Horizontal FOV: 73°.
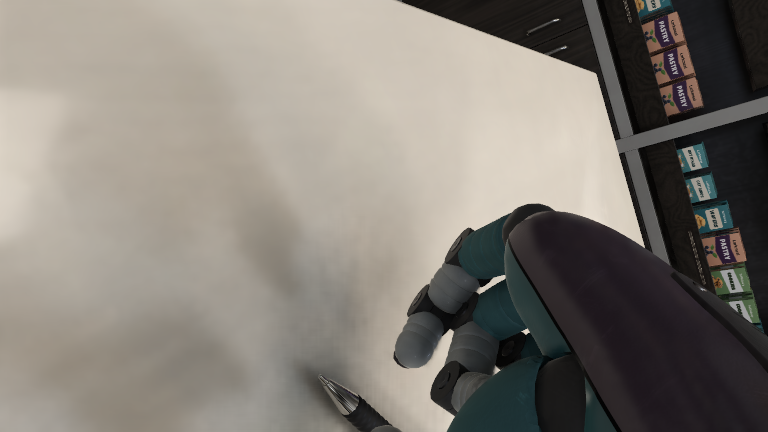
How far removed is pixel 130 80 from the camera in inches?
5.84

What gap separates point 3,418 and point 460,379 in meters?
0.114

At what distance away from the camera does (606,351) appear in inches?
3.43

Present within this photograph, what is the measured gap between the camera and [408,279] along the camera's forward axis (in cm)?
23.9

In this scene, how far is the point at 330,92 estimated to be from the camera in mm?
223

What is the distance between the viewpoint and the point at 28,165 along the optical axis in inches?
4.81

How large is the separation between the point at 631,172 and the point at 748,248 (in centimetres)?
50.8

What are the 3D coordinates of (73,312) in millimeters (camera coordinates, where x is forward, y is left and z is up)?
(123, 73, -23)

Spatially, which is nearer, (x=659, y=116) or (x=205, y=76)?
(x=205, y=76)

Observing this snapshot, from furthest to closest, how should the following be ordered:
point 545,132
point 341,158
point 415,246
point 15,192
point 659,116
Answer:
point 659,116 > point 545,132 > point 415,246 > point 341,158 > point 15,192

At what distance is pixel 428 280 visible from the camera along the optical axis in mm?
253

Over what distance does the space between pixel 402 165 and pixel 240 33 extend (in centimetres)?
10.1

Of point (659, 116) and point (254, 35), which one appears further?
point (659, 116)

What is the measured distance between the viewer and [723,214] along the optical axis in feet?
5.228

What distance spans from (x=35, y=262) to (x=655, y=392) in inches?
5.04

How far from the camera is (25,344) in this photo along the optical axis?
0.114 m

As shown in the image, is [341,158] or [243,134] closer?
[243,134]

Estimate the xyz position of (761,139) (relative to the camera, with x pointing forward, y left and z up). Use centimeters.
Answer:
(167.8, -122.0, 24.7)

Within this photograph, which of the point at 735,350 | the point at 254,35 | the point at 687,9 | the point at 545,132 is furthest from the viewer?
the point at 687,9

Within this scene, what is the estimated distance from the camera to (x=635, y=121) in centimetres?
174.2

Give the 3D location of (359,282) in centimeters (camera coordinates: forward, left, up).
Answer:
(21.0, 1.0, -2.7)

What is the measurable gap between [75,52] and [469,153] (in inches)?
9.12
